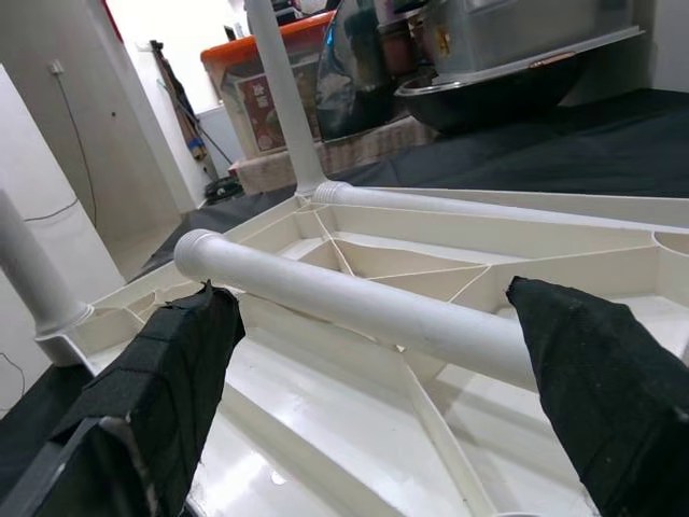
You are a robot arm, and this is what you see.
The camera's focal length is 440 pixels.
Input: which one closer to camera, point (243, 106) or point (613, 498)? Format: JSON
Output: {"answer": "point (613, 498)"}
Input: Could you estimate how far the loose leg near (366, 306) is from the camera, in meters? Format: JSON
Output: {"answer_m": 0.224}
Input: the depth at point (255, 184), in meters? Format: JSON
Output: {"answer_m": 1.135}
Input: Find the depth of point (209, 58). Report lengths in meters. Format: JSON
Output: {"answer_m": 1.070}
Input: How far from point (461, 25) is the loose leg near (366, 306), in meters? Format: JSON
Output: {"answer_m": 0.673}
Input: Can you tell me whether point (461, 25) or point (396, 317) is closer to the camera? Format: JSON
Output: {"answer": "point (396, 317)"}
Input: how far away is point (178, 247) from the camera in this shot
Report lengths in meters. Format: JSON
Output: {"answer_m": 0.384}
